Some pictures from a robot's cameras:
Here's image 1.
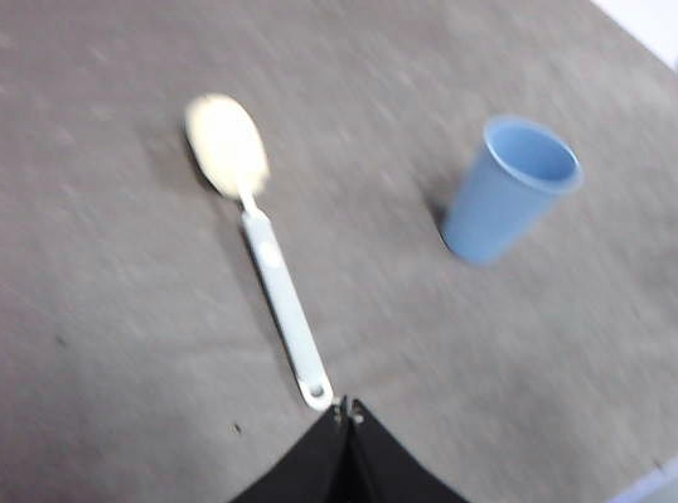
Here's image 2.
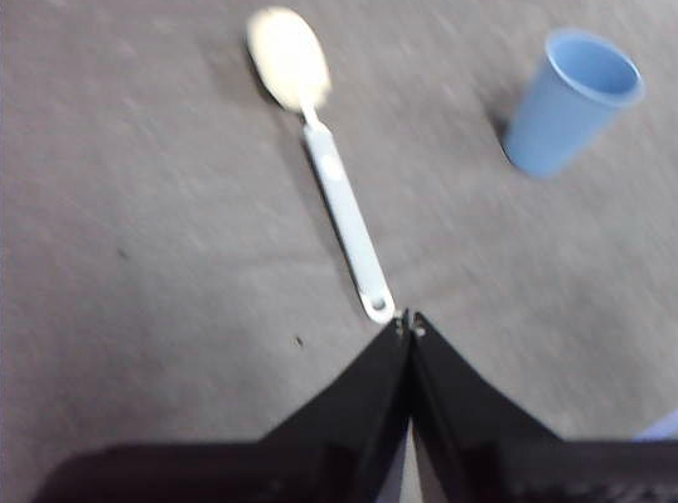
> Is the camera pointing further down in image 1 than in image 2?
no
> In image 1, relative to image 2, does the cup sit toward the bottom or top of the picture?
bottom
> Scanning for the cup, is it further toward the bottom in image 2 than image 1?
no
